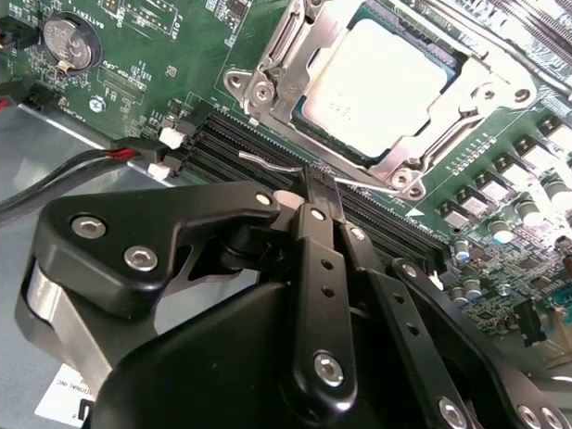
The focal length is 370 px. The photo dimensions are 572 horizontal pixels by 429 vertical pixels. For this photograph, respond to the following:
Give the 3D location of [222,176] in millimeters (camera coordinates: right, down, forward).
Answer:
(-31, -19, 181)

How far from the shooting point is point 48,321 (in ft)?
0.247

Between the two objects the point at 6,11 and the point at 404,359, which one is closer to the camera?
the point at 404,359

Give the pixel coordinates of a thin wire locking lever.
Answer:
(255, 157)

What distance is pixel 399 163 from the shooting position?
0.155 meters

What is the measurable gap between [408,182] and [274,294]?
9.8 cm

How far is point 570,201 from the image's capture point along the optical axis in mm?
151

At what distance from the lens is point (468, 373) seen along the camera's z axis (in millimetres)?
92

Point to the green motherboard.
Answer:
(144,47)

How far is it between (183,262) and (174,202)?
17 millimetres

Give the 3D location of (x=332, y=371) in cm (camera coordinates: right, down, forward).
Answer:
(0.8, 2.8, 6.5)

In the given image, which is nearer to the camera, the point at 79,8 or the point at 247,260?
the point at 247,260

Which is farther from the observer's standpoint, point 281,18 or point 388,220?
point 388,220

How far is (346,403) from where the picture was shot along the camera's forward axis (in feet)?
0.202

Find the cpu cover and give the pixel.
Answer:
(286, 49)

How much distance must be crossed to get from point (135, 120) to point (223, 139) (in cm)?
4.5

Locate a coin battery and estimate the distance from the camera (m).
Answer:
[65,40], 0.146 m

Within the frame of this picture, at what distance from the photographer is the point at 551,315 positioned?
20.2 centimetres

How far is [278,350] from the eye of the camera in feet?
0.235

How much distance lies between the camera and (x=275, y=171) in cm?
17.5

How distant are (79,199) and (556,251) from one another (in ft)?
0.669
